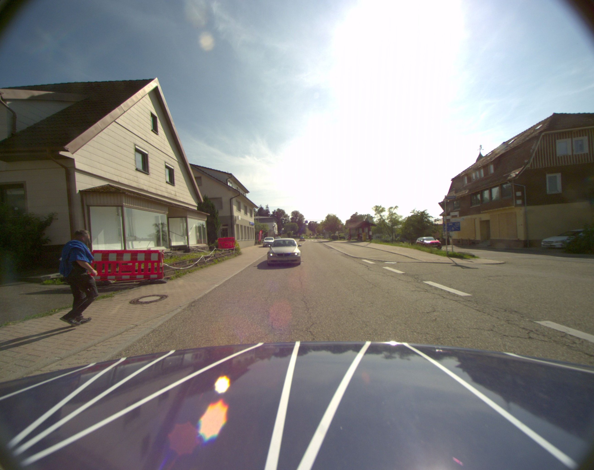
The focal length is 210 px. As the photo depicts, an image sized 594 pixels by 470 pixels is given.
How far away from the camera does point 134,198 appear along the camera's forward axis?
8.88 m

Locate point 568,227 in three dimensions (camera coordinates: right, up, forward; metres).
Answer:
(24.38, 0.85, 18.82)

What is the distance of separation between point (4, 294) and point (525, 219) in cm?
3284

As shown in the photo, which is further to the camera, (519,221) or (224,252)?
(519,221)

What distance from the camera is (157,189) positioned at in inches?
481

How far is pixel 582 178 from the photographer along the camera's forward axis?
1853cm

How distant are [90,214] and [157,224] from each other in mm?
5195

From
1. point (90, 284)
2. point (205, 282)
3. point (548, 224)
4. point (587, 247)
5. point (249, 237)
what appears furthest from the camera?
point (249, 237)

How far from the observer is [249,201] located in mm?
29728

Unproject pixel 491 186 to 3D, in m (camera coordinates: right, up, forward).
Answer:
(20.65, 5.46, 22.31)

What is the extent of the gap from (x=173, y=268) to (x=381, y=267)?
9861mm

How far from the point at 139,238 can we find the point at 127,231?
0.57 metres

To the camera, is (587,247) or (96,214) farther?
(587,247)

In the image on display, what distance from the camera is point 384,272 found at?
30.2 feet

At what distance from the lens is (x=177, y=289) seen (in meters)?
6.94

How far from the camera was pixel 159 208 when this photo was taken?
1070 centimetres

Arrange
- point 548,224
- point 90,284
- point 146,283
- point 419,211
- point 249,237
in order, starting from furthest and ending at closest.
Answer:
point 419,211
point 249,237
point 548,224
point 146,283
point 90,284

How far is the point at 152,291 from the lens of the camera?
663 cm

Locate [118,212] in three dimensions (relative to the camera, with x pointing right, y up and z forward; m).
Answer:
(-8.45, 1.18, 9.80)

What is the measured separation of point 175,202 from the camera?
14.1 meters

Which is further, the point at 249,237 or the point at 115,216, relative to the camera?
the point at 249,237

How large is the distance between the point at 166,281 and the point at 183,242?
809 cm

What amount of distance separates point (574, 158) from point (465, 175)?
10689mm
